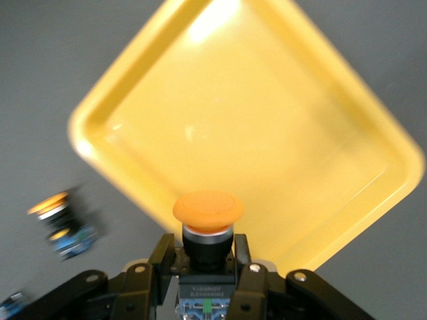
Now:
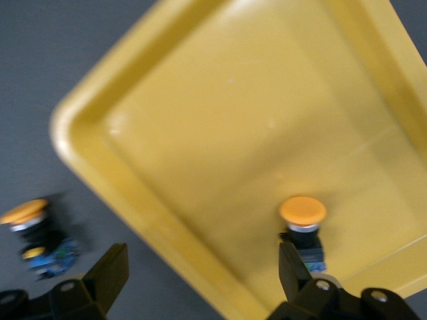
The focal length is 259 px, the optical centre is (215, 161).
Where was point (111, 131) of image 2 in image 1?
[116, 128]
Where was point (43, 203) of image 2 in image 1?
[63, 194]
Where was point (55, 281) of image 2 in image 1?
[76, 267]
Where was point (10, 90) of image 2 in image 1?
[34, 106]
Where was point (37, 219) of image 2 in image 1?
[59, 208]
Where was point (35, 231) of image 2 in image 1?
[59, 217]
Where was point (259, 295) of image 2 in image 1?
hidden
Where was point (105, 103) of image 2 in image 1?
[109, 106]
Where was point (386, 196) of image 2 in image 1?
[336, 155]
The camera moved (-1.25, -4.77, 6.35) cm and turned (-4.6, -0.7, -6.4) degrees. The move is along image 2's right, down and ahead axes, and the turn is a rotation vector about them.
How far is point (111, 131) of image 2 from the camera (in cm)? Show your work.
Match in image 1: (116, 128)
Lens distortion: small
Corrected for the turn = (116, 128) rotated by (4.6, 0.7, 6.4) degrees = (124, 96)
Disparity in y = 96 - 131 = -35 px
Pixels from centre = 96 - 161 = -65 px
Depth = (focal length * move down - pixels from centre * move ahead) / disparity = (259 * (-4.77) - (-65) * 6.35) / (-35) = (-1235.43 - (-412.75)) / (-35) = -822.68 / (-35) = 23.5 cm
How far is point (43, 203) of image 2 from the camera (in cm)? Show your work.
Match in image 1: (63, 194)
Lens distortion: small
Corrected for the turn = (63, 194) rotated by (4.6, 0.7, 6.4) degrees = (66, 156)
Disparity in y = 156 - 203 = -47 px
Pixels from centre = 156 - 161 = -5 px
Depth = (focal length * move down - pixels from centre * move ahead) / disparity = (259 * (-4.77) - (-5) * 6.35) / (-47) = (-1235.43 - (-31.75)) / (-47) = -1203.68 / (-47) = 25.6 cm
